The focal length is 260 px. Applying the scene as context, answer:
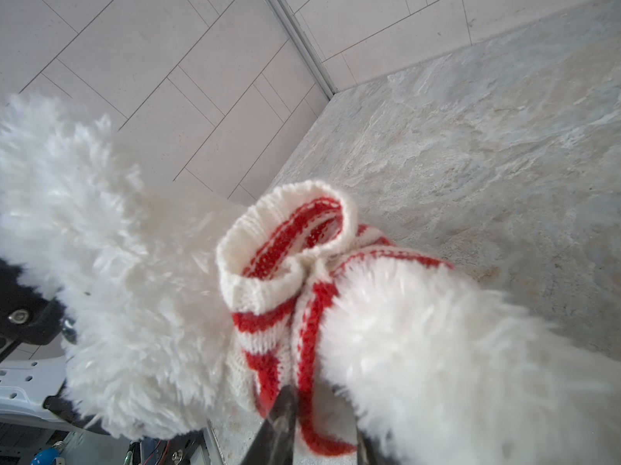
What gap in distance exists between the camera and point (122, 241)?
0.09m

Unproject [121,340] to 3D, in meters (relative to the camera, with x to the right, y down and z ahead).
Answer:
(-0.071, 0.038, 0.099)

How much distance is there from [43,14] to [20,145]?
66.3 cm

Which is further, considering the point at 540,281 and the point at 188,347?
the point at 540,281

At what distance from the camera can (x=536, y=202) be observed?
0.24 m

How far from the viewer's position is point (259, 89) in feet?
2.37

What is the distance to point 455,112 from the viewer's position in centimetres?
39.3

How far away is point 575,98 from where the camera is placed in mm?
282

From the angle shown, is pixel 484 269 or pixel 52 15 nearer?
pixel 484 269

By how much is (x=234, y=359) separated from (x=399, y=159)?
1.276ft

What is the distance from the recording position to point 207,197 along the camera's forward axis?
11.2 cm

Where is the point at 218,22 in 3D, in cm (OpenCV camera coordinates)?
(-21.2, -45.4, 65.0)

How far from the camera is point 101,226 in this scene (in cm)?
8.8

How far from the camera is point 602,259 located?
19.0 centimetres

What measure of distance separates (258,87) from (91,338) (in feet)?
2.41

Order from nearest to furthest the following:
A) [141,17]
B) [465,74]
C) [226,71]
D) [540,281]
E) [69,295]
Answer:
[69,295] < [540,281] < [465,74] < [141,17] < [226,71]

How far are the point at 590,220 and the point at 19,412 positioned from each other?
0.60 meters
